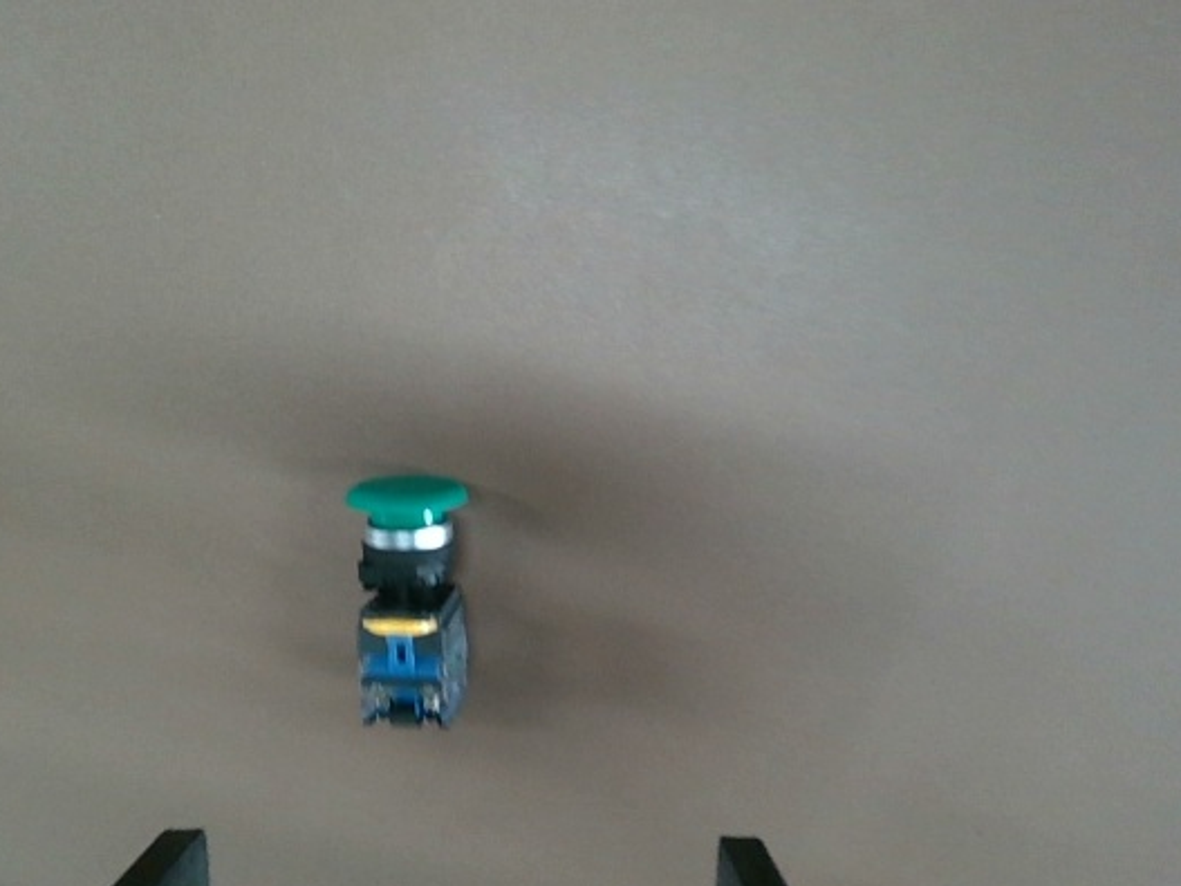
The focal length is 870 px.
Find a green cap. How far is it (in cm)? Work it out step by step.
Pixel: (400, 503)
Endpoints: (348, 502), (465, 502)
Size in pixels = 465 - 348 = 117 px
True size ~ 3.7 cm
Distance from the camera = focal length * true size / size in pixels = 870 * 3.7 / 117 = 27.5 cm
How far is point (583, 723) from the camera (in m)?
0.314
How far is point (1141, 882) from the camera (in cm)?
31.1
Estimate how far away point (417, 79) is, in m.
0.266
